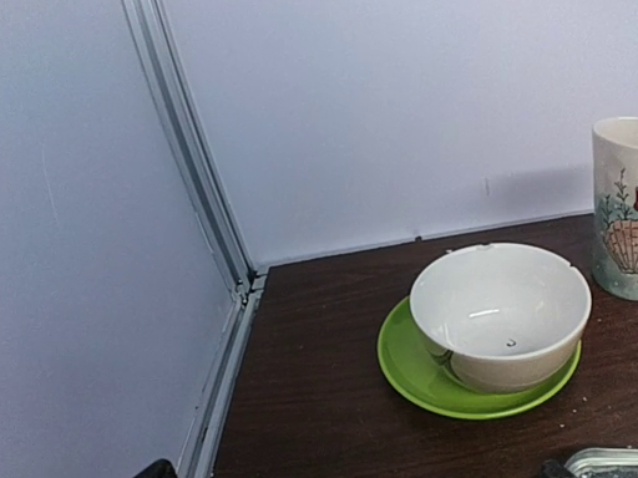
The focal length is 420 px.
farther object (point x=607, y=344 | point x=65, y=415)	point x=607, y=344
